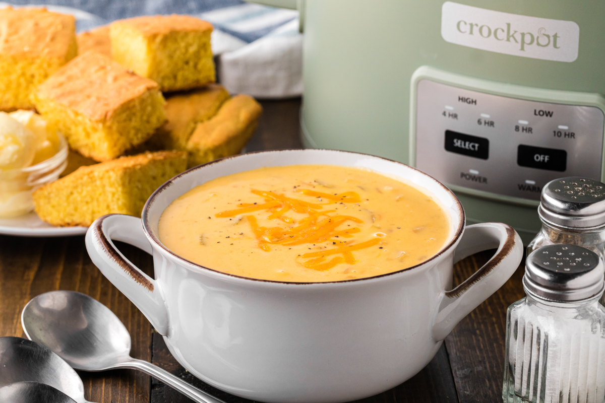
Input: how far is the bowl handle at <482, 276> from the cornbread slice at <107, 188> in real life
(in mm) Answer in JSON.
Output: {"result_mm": 200}
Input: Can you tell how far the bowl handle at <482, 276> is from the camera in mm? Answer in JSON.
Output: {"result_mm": 379}
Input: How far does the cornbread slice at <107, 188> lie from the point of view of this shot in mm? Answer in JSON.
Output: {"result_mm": 489}
